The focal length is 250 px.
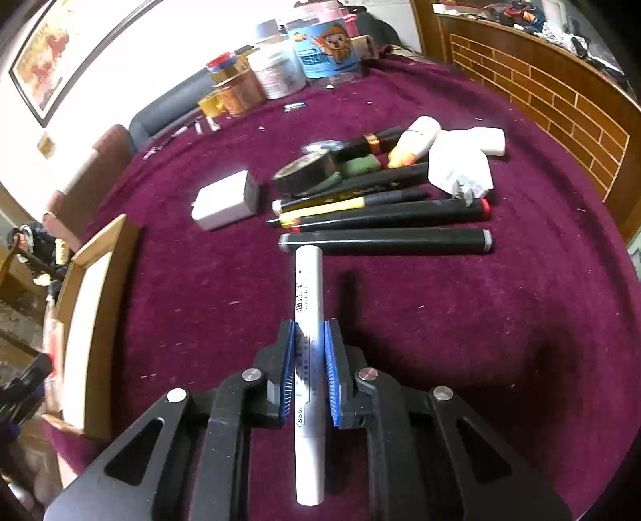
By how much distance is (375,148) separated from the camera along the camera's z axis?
205mm

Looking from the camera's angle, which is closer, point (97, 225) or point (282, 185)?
point (282, 185)

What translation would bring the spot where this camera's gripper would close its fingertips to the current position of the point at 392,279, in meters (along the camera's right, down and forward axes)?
(0.052, -0.026, 0.018)

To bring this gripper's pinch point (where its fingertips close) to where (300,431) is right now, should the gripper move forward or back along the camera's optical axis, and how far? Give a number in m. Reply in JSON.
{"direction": "back", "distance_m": 0.036}

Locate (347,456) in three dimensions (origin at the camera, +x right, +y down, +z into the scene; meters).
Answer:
(0.021, 0.104, 0.101)

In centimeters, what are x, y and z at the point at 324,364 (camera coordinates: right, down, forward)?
(0.8, 4.8, 10.9)

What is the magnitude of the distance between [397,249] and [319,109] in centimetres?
26.9

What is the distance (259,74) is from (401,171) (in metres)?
0.361

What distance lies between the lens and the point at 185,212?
0.274 m

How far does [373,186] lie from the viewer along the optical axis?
18.1 cm

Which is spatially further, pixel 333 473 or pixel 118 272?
pixel 118 272

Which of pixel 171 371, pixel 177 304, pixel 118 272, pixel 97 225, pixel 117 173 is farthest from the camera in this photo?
pixel 117 173

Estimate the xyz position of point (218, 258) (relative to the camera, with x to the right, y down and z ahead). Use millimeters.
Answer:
(-79, -4, 209)

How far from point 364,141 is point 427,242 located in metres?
0.120

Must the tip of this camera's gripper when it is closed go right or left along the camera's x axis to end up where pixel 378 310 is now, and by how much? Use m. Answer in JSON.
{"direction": "right", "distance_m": 0.041}

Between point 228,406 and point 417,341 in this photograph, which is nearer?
point 228,406

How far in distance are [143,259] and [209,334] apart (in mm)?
168

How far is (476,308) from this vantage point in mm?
118

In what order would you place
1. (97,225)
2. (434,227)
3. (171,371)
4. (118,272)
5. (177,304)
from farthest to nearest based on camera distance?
1. (97,225)
2. (118,272)
3. (177,304)
4. (171,371)
5. (434,227)

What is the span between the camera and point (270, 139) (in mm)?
300

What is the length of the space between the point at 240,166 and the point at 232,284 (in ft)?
0.555

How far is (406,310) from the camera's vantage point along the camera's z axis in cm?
13.4

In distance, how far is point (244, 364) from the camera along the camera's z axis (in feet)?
0.489

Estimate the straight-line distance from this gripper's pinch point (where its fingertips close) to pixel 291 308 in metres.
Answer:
0.034

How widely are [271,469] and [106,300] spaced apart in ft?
0.801

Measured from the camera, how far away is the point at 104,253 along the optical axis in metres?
0.305

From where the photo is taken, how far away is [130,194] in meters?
0.418
